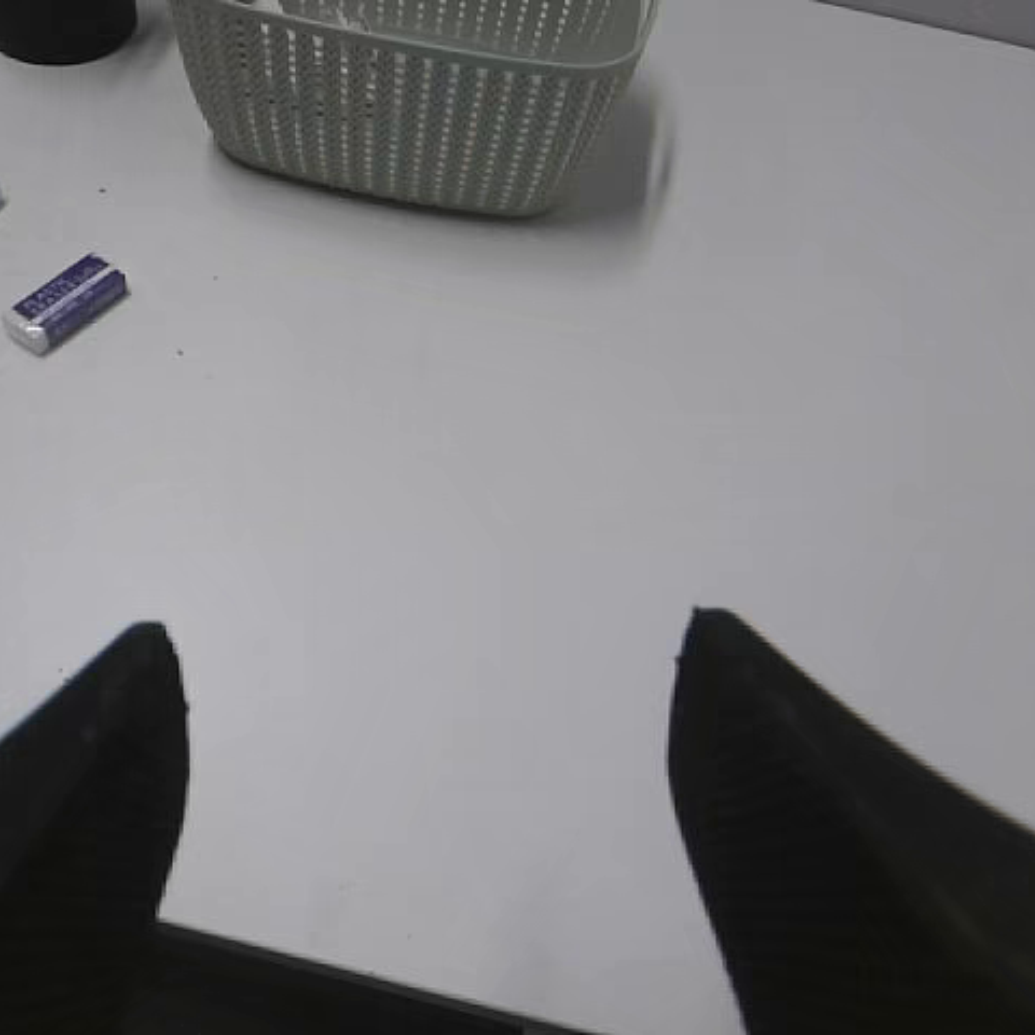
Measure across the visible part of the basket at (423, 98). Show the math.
Real span ≈ 18.0 cm
Opposite edges: (201, 108), (609, 108)
Span in pixels = 609 - 201 = 408 px
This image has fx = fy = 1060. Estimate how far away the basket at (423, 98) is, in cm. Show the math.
Depth = focal length · real span / span in pixels = 1060 · 18.0 / 408 = 46.8 cm
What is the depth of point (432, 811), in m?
0.338
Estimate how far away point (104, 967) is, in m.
0.095
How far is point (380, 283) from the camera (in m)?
0.469
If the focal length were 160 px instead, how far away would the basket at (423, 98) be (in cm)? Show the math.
Depth = focal length · real span / span in pixels = 160 · 18.0 / 408 = 7.1 cm
